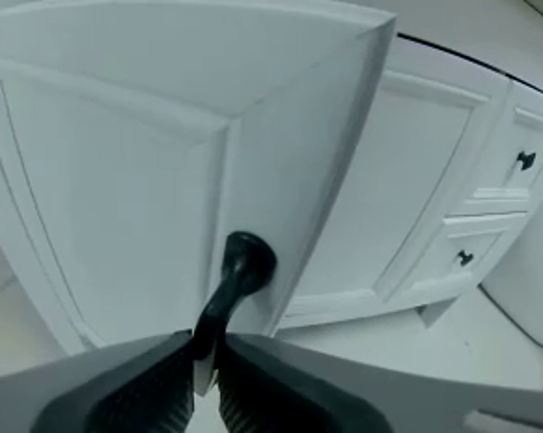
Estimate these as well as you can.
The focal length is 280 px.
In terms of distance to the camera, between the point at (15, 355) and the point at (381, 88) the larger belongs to the point at (15, 355).
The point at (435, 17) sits 23.6 centimetres from the camera.
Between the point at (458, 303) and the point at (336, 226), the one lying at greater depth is the point at (458, 303).
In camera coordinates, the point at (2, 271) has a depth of 60.5 centimetres.
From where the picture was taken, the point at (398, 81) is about 27.2 centimetres away.
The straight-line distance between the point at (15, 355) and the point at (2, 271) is 27.3 centimetres.
